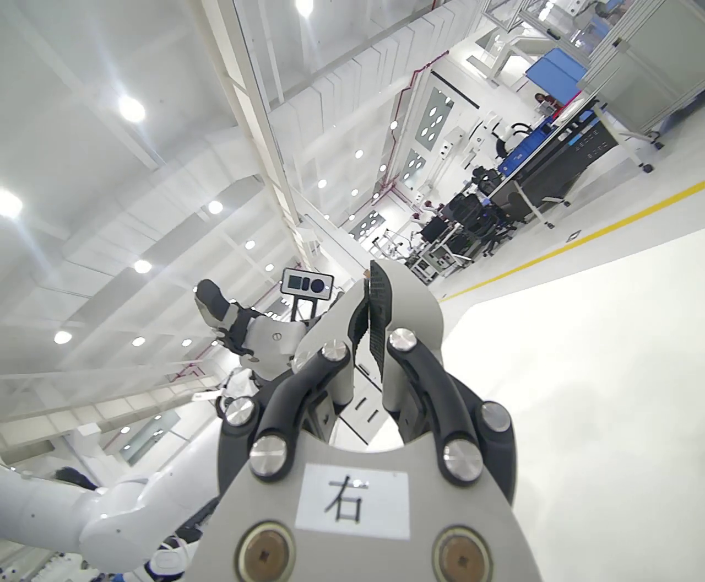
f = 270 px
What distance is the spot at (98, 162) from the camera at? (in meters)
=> Approximately 2.38 meters
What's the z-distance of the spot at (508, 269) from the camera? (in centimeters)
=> Approximately 304 centimeters
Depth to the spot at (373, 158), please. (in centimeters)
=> Approximately 612 centimeters
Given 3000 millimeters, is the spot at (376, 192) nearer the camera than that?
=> No
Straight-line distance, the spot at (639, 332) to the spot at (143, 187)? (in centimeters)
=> Approximately 369 centimeters
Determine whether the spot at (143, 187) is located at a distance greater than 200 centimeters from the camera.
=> Yes
